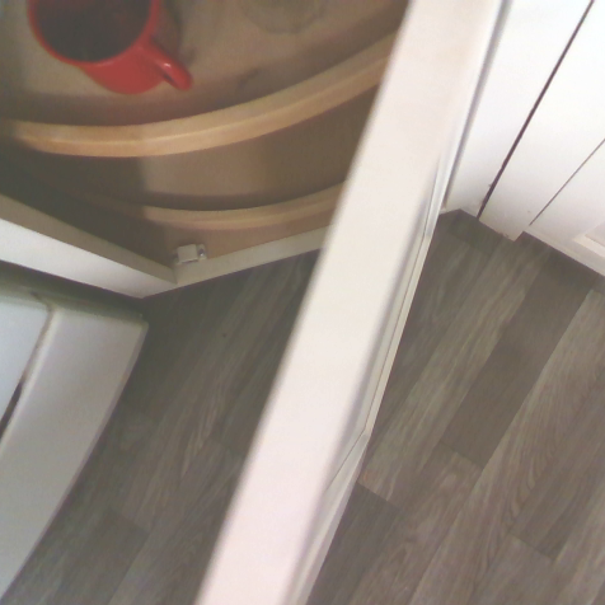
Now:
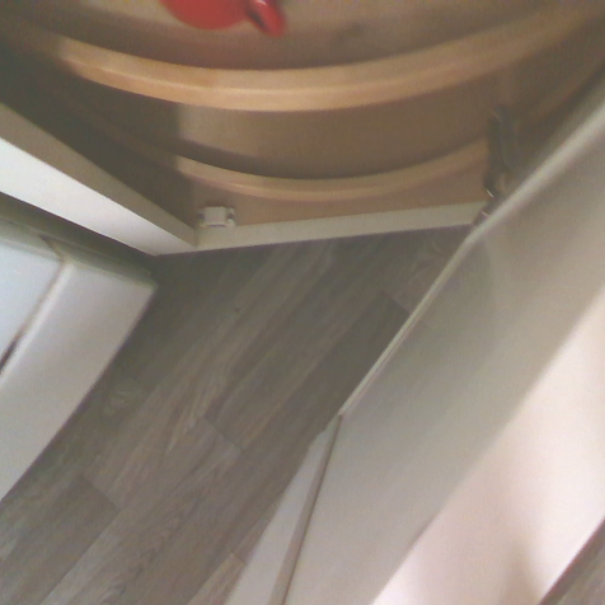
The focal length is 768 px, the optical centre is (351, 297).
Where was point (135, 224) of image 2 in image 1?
[114, 270]
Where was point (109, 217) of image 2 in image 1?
[90, 267]
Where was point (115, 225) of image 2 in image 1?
[97, 274]
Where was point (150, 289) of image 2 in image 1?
[140, 327]
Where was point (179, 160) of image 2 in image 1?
[147, 210]
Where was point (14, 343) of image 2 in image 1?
[20, 386]
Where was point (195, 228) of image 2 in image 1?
[171, 267]
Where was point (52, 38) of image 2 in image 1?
[8, 123]
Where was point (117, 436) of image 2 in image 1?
[136, 467]
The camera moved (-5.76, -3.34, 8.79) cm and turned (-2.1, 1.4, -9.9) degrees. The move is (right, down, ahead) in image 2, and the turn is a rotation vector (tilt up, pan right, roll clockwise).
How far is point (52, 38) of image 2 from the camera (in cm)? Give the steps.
Match in image 1: (8, 123)
Lens distortion: small
Without the rotation = (8, 123) rotated by (2.1, -1.4, 9.9) degrees = (20, 32)
Disparity in x = 20 - 52 = -32 px
Pixels from centre = 20 - 351 = -331 px
Depth = (focal length * move right - pixels from centre * move ahead) / disparity = (768 * (-5.76) - (-331) * 8.79) / (-32) = (-4423.68 - (-2909.49)) / (-32) = -1514.19 / (-32) = 47.3 cm
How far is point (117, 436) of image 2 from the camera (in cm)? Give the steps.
Match in image 1: (136, 467)
Lens distortion: small
Without the rotation = (136, 467) rotated by (2.1, -1.4, 9.9) degrees = (93, 398)
Disparity in y = 398 - 436 = -38 px
Pixels from centre = 398 - 297 = 101 px
Depth = (focal length * move down - pixels from centre * move ahead) / disparity = (768 * (-3.34) - 101 * 8.79) / (-38) = (-2565.12 - 887.79) / (-38) = -3452.91 / (-38) = 90.9 cm
